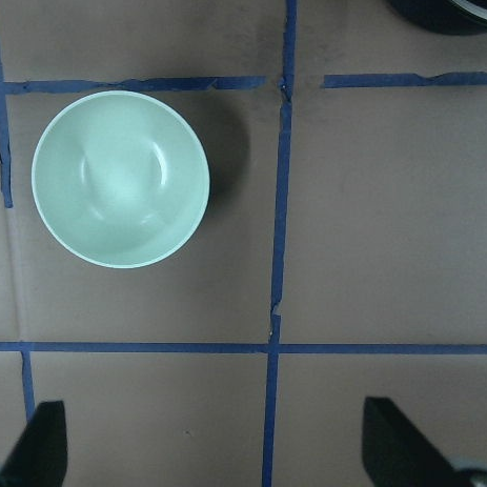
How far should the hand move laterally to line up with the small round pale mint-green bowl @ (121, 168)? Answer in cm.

5.9 centimeters to the left

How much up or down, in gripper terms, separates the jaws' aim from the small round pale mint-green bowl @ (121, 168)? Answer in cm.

9.0 centimeters up

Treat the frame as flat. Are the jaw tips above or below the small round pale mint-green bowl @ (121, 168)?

below

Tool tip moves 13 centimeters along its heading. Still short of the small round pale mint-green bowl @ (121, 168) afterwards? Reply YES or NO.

YES

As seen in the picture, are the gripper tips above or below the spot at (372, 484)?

above

